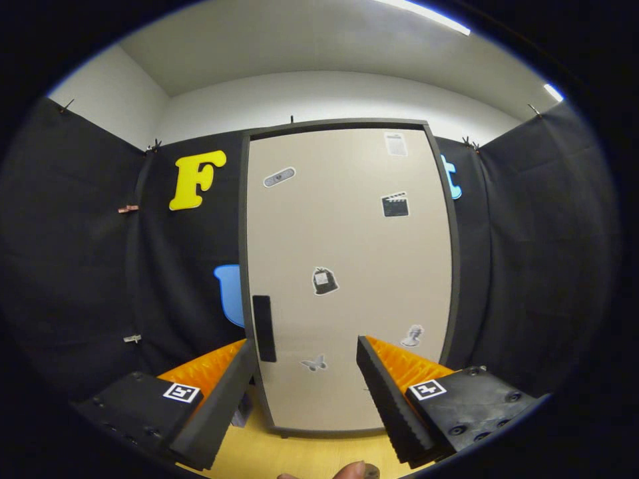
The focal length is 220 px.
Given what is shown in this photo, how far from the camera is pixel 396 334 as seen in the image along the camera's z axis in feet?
1.095

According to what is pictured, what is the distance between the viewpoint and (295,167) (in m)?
0.377

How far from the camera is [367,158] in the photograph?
1.171 feet

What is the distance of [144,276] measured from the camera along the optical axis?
74.4cm

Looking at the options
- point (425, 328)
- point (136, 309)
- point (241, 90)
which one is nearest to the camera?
point (425, 328)

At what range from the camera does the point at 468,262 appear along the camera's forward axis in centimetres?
86.5

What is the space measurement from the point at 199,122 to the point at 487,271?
5.978 feet

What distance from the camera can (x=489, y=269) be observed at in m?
0.867

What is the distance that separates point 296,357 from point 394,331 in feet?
0.625

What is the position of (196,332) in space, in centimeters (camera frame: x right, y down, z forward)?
(-52.5, 45.9, 75.1)

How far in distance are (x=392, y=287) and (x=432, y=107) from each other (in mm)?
1511

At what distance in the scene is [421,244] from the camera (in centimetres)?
33.8

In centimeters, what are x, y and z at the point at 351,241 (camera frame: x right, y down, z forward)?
(5.2, 0.3, 35.7)

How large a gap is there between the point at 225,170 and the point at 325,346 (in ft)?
2.939

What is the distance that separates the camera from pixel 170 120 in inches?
36.61

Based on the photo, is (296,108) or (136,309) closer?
(136,309)

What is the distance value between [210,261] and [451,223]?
0.847m

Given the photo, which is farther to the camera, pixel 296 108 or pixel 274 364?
pixel 296 108

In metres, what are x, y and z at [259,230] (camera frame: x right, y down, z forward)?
(-0.108, -0.019, 0.382)

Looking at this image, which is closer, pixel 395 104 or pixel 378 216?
pixel 378 216

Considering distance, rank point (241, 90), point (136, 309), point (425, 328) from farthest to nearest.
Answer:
point (241, 90)
point (136, 309)
point (425, 328)

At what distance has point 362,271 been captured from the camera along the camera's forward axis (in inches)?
13.82

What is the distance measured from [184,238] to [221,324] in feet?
1.499
